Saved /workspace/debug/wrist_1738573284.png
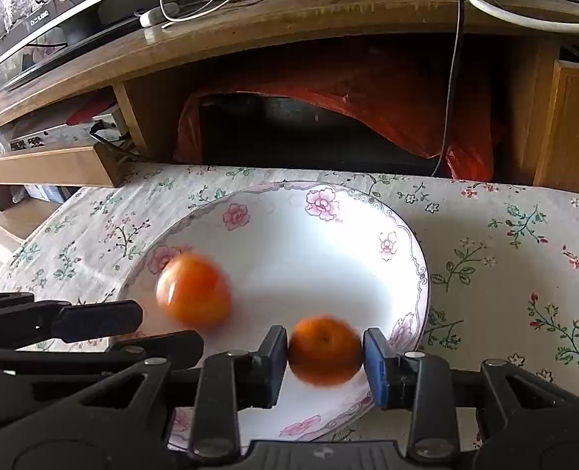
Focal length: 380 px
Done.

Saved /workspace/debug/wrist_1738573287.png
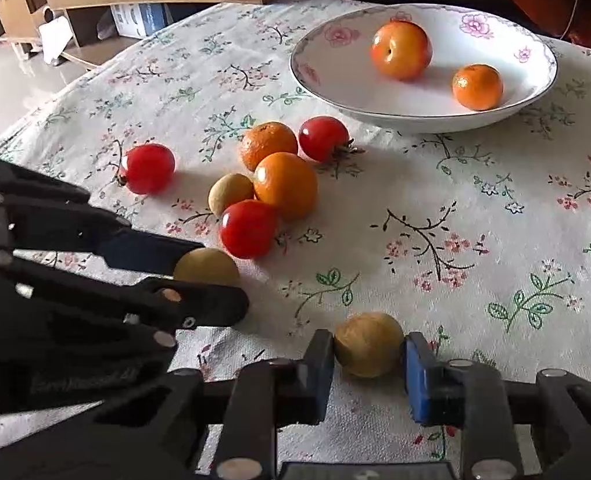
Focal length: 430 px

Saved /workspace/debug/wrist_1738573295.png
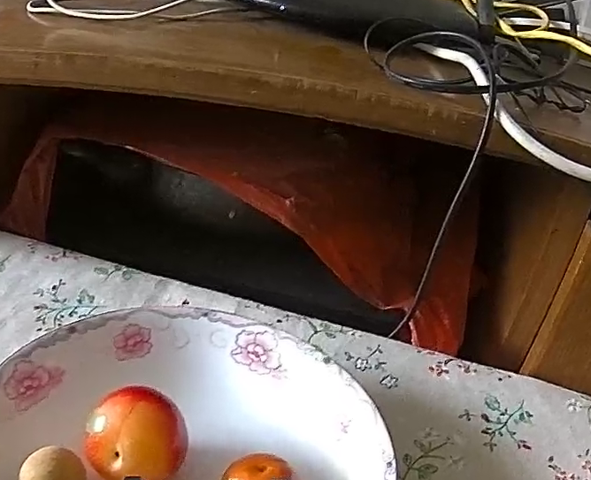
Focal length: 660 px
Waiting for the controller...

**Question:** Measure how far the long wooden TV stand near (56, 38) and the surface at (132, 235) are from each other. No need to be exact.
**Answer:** Approximately 6 inches.

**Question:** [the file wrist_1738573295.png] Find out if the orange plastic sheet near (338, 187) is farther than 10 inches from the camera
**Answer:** Yes.

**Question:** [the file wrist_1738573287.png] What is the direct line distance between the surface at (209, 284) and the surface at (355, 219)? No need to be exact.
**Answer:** Approximately 3 inches.

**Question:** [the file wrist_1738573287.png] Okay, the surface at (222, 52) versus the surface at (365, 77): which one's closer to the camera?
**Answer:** The surface at (365, 77).

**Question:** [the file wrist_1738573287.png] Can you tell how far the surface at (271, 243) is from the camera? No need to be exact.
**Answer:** Approximately 8 inches.

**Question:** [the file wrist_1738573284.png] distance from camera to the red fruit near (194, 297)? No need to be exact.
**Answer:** Approximately 8 inches.

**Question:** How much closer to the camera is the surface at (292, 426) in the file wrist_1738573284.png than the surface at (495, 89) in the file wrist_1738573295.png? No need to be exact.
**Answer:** 8 inches.

